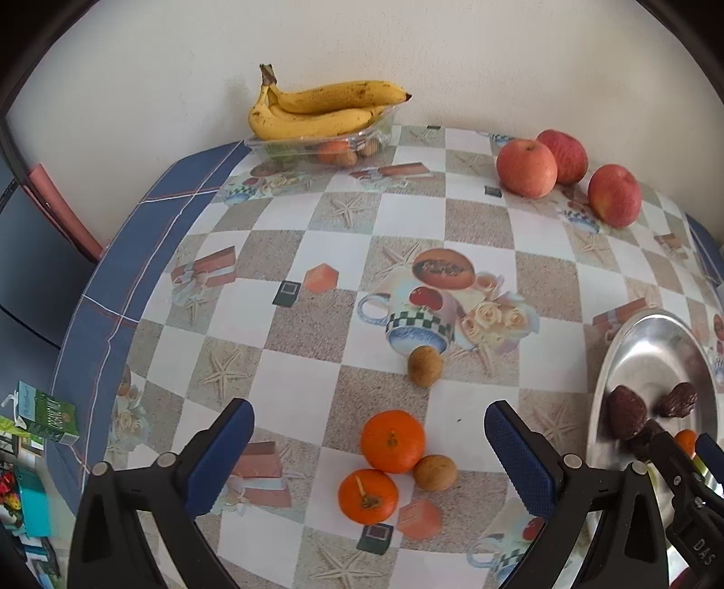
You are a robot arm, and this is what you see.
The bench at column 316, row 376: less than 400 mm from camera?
yes
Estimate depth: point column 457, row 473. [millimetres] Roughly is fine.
158 mm
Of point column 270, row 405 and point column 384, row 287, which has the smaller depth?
point column 270, row 405
